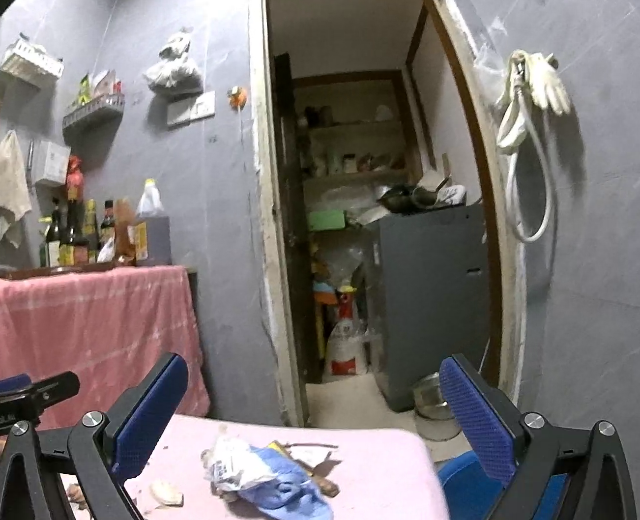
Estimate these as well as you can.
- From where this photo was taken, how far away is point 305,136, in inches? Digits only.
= 81
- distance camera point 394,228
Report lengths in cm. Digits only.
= 116
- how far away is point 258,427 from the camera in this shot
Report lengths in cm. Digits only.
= 41
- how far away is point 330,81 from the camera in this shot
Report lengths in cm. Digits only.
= 204
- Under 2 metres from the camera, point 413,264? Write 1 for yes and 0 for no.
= 1
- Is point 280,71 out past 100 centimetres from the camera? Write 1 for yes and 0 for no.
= 1
